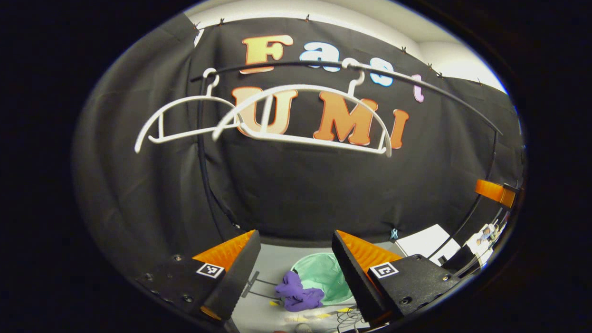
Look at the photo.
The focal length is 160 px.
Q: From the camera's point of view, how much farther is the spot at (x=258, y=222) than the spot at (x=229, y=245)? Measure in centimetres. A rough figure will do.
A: 84 centimeters.
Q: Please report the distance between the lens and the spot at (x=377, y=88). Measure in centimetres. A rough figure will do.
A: 56 centimeters.
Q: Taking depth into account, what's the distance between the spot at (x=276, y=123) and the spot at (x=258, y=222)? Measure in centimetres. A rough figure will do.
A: 72 centimeters.
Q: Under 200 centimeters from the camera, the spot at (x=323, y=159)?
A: Yes.
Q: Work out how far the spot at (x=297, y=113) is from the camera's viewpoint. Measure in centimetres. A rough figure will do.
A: 66 centimeters.
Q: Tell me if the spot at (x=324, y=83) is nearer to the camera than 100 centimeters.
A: Yes.
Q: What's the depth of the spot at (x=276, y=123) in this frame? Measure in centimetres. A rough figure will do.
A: 67 centimeters.
